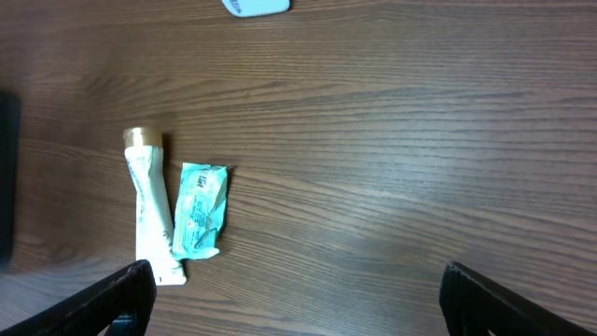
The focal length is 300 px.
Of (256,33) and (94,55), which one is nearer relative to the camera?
(256,33)

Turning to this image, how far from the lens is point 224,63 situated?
424 mm

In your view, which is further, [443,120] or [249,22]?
[249,22]

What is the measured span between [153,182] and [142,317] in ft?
1.086

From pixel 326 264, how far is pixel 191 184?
18.7cm

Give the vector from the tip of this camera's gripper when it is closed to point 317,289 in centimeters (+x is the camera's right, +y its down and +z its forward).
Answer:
(2.5, 10.8, 25.4)

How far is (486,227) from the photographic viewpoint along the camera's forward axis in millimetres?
302

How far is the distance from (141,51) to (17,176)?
1.093ft

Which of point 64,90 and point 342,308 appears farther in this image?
point 64,90

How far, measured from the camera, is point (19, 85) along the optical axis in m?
0.570

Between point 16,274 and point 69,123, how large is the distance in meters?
0.275

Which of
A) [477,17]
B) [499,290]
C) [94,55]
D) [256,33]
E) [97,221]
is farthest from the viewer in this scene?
[94,55]

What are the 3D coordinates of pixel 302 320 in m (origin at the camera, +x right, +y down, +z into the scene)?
(0.008, 0.179, 0.351)

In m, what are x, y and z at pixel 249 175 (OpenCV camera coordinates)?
(-0.060, 0.011, 0.392)

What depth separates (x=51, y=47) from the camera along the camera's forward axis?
55.1 cm

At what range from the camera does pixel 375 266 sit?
332 millimetres

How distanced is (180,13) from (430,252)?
18.77 inches

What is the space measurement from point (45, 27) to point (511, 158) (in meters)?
0.778

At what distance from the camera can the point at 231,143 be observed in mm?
406

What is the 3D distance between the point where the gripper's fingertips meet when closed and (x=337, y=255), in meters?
0.264

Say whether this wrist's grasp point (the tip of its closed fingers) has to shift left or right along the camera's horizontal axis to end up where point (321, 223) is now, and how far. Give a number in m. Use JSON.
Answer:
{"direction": "right", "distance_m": 0.030}

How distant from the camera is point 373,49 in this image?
35.8 centimetres

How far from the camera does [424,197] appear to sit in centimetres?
32.3

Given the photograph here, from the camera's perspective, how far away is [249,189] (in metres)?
0.390

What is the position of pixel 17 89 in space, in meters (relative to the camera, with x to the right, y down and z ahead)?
(-0.529, -0.147, 0.570)

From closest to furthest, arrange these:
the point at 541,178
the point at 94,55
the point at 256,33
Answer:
the point at 541,178, the point at 256,33, the point at 94,55

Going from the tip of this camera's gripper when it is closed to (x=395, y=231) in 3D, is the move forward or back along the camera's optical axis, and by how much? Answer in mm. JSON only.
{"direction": "forward", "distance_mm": 234}
